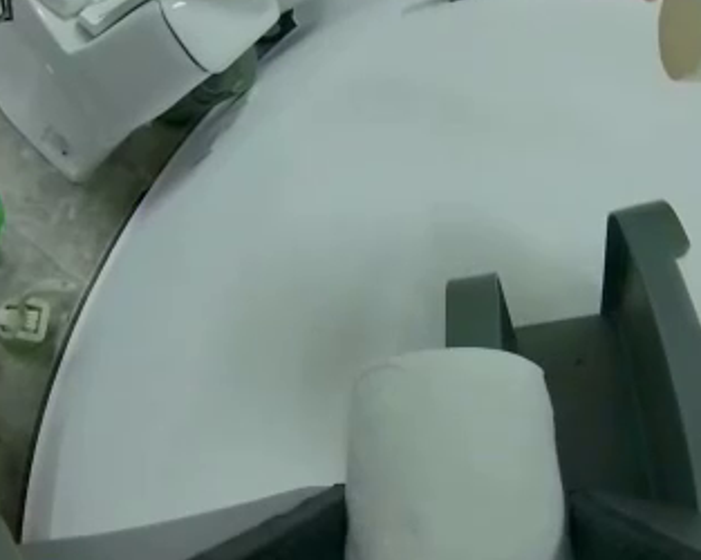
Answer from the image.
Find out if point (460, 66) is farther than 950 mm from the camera No
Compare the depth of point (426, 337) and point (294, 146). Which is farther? Point (294, 146) is deeper.
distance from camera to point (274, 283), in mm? Looks like 346 mm.
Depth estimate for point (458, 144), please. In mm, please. 332 mm.
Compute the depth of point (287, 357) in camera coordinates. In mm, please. I'd estimate 282 mm.
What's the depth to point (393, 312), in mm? About 250 mm from the camera.
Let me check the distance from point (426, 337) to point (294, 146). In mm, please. My estimate is 389 mm.
